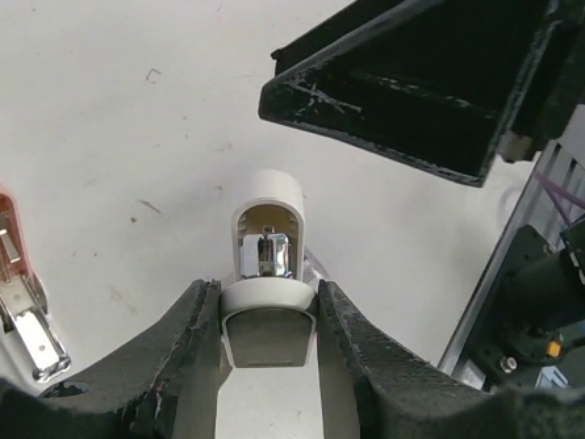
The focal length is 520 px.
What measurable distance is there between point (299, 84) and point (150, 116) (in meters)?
0.229

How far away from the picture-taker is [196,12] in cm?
45.6

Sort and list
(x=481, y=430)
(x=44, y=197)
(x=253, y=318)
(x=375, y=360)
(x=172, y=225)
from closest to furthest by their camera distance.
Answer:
(x=481, y=430) → (x=375, y=360) → (x=253, y=318) → (x=44, y=197) → (x=172, y=225)

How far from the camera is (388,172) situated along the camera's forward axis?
483 millimetres

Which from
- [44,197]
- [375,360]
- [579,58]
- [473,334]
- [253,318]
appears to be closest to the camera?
[375,360]

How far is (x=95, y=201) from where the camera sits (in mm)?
321

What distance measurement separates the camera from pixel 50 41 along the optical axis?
0.362 metres

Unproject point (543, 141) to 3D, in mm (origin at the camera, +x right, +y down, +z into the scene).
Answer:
(83, -26, 174)

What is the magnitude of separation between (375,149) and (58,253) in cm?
20.5

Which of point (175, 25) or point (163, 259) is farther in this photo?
point (175, 25)

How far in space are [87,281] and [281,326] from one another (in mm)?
197

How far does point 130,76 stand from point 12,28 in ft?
0.278

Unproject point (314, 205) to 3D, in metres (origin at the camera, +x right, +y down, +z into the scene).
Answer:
(0.018, -0.011, 0.415)

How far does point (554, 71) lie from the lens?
0.165m

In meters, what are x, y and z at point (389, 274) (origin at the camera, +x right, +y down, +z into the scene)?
(0.079, 0.044, 0.421)

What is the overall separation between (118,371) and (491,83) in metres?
0.141

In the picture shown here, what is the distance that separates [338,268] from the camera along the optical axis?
39.6cm

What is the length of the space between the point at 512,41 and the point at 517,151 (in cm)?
3.7

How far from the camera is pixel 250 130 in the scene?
0.420m

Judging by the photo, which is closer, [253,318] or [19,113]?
[253,318]

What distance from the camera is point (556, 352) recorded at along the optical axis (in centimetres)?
46.5

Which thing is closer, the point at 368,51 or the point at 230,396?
the point at 368,51

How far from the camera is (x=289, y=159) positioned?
1.398 feet
